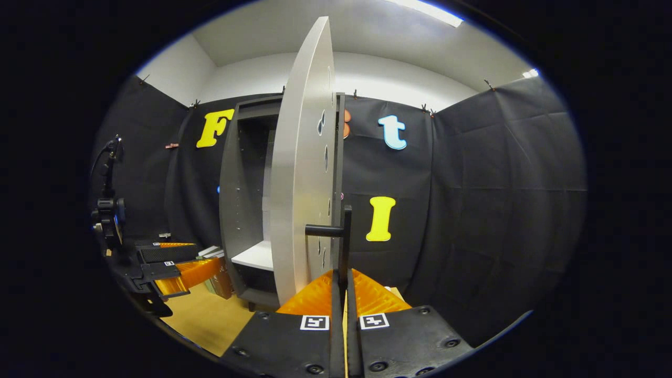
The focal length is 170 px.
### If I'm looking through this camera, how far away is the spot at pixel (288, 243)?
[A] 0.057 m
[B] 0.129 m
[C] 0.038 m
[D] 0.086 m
D

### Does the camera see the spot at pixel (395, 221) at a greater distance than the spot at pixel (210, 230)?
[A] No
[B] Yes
B

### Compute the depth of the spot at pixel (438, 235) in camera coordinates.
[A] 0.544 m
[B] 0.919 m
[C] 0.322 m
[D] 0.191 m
B

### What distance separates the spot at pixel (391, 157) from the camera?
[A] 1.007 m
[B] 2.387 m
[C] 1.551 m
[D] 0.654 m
A

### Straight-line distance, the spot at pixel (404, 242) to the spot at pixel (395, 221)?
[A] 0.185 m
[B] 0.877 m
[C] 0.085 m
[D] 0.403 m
A

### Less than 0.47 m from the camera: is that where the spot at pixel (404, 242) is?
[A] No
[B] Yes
A

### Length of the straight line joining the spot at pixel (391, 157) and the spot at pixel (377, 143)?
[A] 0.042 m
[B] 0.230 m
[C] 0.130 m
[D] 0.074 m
C

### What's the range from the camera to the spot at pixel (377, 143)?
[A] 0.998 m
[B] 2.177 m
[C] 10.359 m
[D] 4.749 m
A

